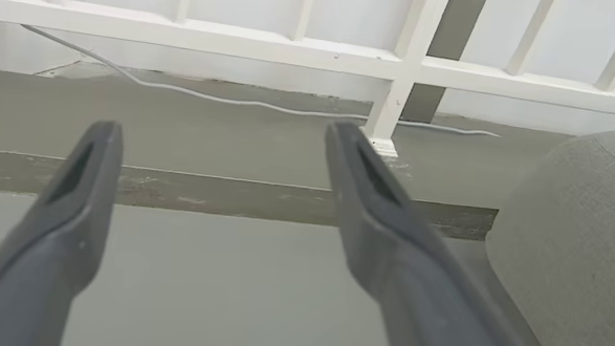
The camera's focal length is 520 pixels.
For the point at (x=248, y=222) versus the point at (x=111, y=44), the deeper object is the point at (x=111, y=44).
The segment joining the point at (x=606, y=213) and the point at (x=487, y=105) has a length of 25.5in.
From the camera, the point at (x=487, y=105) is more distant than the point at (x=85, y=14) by 20.1in.
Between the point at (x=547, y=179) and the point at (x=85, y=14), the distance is 26.3in.
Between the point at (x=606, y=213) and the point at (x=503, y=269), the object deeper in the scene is the point at (x=503, y=269).
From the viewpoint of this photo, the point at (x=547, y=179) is 27.3in away.
